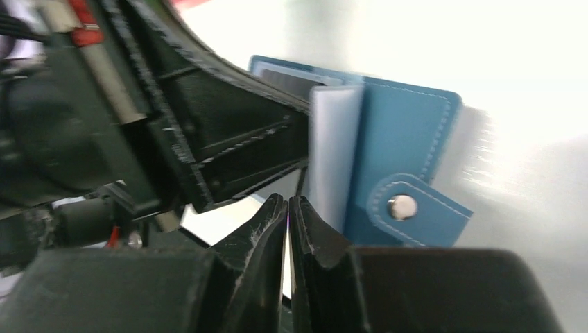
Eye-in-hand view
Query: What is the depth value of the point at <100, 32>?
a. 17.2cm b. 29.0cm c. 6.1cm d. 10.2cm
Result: d
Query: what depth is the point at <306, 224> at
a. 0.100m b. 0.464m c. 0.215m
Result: a
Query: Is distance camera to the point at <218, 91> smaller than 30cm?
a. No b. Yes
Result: b
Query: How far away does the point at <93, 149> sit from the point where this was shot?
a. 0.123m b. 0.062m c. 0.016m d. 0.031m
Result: a
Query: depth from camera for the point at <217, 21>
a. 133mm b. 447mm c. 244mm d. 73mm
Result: c
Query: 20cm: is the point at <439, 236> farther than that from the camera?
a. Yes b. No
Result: b
